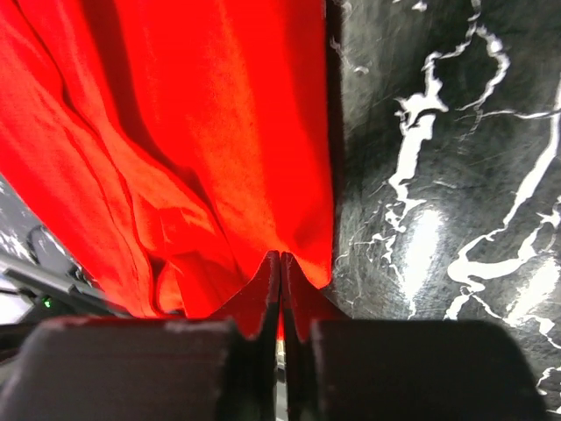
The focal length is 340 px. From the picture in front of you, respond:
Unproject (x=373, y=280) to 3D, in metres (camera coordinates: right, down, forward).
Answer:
(0.042, 0.031, 0.161)

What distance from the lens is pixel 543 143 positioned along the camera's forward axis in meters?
0.09

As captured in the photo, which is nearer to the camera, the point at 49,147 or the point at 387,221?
the point at 387,221

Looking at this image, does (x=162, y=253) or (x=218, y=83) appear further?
(x=162, y=253)

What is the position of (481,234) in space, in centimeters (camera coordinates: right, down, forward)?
(6.9, 0.7, 11.9)

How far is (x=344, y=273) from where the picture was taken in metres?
0.17

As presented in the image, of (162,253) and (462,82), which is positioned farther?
(162,253)

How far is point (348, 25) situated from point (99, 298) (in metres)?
0.41

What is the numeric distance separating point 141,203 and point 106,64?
67 millimetres

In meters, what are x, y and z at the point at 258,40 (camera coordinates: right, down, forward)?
(-0.007, -0.050, 0.098)

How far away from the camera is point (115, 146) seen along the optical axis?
0.488 ft

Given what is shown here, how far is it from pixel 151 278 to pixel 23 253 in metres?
0.27

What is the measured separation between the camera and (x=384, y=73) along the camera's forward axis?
9.5 centimetres

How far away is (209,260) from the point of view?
18.3cm

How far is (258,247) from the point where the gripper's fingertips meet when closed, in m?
0.02

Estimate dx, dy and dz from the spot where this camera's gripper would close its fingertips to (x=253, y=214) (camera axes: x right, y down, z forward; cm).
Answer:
(-1.2, -1.9, 0.4)

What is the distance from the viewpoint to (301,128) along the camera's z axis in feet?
0.38

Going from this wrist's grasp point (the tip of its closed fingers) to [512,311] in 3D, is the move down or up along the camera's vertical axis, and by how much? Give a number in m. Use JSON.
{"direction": "down", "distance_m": 0.020}

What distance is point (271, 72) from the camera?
103mm

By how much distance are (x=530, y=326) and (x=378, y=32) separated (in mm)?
131

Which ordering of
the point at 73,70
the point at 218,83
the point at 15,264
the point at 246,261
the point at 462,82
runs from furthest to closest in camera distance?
1. the point at 15,264
2. the point at 246,261
3. the point at 73,70
4. the point at 218,83
5. the point at 462,82

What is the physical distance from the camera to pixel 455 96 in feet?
0.30

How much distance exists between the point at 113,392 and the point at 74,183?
0.20 metres

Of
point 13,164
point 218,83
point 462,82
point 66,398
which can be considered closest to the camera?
point 66,398

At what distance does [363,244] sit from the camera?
147mm

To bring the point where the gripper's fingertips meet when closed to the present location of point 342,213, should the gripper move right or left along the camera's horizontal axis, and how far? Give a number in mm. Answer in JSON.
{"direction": "right", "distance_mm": 25}

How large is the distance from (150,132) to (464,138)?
0.386 feet
